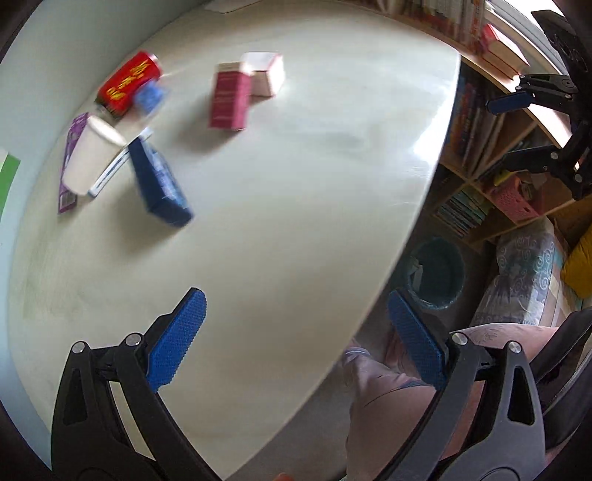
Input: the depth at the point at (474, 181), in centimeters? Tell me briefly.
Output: Around 56.6 centimetres.
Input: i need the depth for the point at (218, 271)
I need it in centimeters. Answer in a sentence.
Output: The depth is 17.9 centimetres.
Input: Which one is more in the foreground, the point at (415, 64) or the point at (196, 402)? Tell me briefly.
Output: The point at (196, 402), I think.
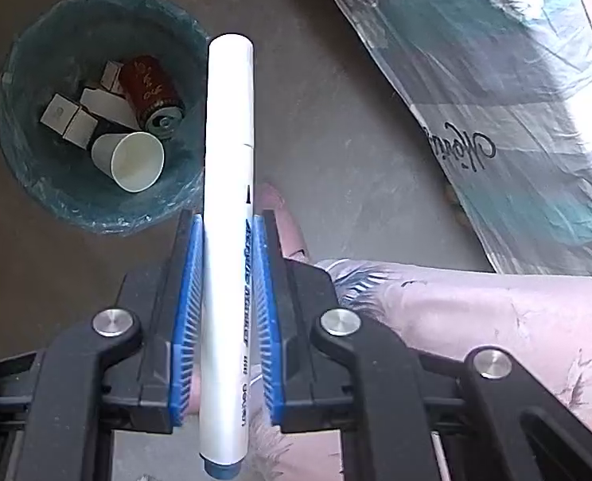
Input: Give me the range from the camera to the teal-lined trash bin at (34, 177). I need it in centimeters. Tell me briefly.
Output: About 42.4 centimetres.
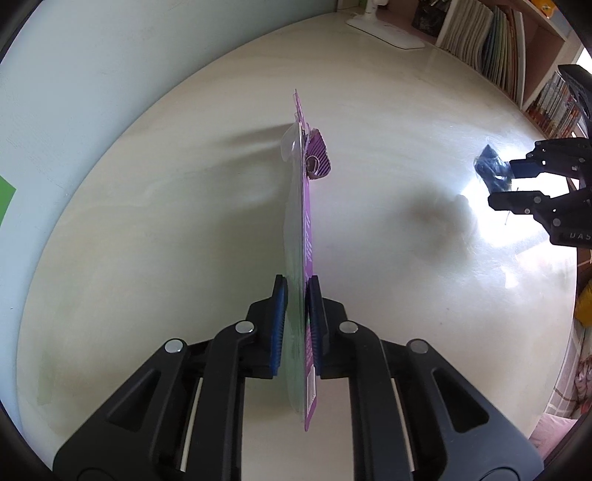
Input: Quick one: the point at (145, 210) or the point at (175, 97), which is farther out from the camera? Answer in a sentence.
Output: The point at (175, 97) lies farther out.
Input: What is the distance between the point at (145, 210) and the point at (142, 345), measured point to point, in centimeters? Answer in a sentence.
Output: I get 10.5 centimetres.
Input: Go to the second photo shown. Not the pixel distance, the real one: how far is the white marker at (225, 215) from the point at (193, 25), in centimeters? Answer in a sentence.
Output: I'd say 39.0 centimetres.
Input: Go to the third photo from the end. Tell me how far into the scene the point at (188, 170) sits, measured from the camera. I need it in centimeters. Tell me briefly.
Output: 20.3 centimetres, roughly.
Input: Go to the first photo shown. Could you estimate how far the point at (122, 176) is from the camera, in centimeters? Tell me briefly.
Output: Around 20.9 centimetres.
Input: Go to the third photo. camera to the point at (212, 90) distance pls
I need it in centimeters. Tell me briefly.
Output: Approximately 20.8 centimetres.
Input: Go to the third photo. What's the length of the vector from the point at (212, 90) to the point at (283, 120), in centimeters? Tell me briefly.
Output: Close to 10.4 centimetres.
